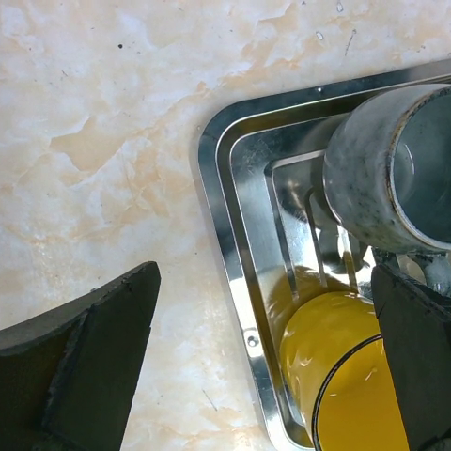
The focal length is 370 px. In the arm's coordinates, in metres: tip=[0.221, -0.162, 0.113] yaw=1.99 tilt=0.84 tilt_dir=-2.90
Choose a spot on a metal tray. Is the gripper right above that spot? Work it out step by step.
Metal tray: at (287, 253)
Going straight down, the gripper lands at: (239, 248)
Error right in the image ≈ 0.033 m
Error up in the image ≈ -0.005 m
Image right, in the arm's axes = (cos(yaw), sin(yaw)) = (cos(1.99), sin(1.99)) = (-0.407, 0.913)
Image up, in the arm's axes = (-sin(yaw), cos(yaw)) = (-0.913, -0.407)
Move = error right × image right + error up × image up = 0.033 × (-0.407, 0.913) + (-0.005) × (-0.913, -0.407) = (-0.009, 0.032) m
New position = tip + move = (0.221, -0.162) + (-0.009, 0.032) = (0.212, -0.130) m
Length of the move = √((-0.009)² + 0.032²) = 0.033 m
Lined up (within 0.02 m)? 0.033 ≥ 0.02, so no
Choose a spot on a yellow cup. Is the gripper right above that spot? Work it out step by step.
Yellow cup: at (332, 356)
Going straight down, the gripper lands at: (239, 248)
Error right in the image ≈ 0.038 m
Error up in the image ≈ -0.048 m
Image right, in the arm's axes = (cos(yaw), sin(yaw)) = (cos(1.99), sin(1.99)) = (-0.407, 0.913)
Image up, in the arm's axes = (-sin(yaw), cos(yaw)) = (-0.913, -0.407)
Move = error right × image right + error up × image up = 0.038 × (-0.407, 0.913) + (-0.048) × (-0.913, -0.407) = (0.028, 0.054) m
New position = tip + move = (0.221, -0.162) + (0.028, 0.054) = (0.249, -0.108) m
Length of the move = √(0.028² + 0.054²) = 0.061 m
Lined up (within 0.02 m)? 0.061 ≥ 0.02, so no
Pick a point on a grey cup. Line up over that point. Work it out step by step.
Grey cup: at (424, 164)
Going straight down, the gripper lands at: (239, 248)
Error right in the image ≈ 0.123 m
Error up in the image ≈ 0.055 m
Image right, in the arm's axes = (cos(yaw), sin(yaw)) = (cos(1.99), sin(1.99)) = (-0.407, 0.913)
Image up, in the arm's axes = (-sin(yaw), cos(yaw)) = (-0.913, -0.407)
Move = error right × image right + error up × image up = 0.123 × (-0.407, 0.913) + 0.055 × (-0.913, -0.407) = (-0.100, 0.090) m
New position = tip + move = (0.221, -0.162) + (-0.100, 0.090) = (0.121, -0.072) m
Length of the move = √((-0.100)² + 0.090²) = 0.135 m
Lined up before moving (within 0.02 m)? 0.135 ≥ 0.02, so no
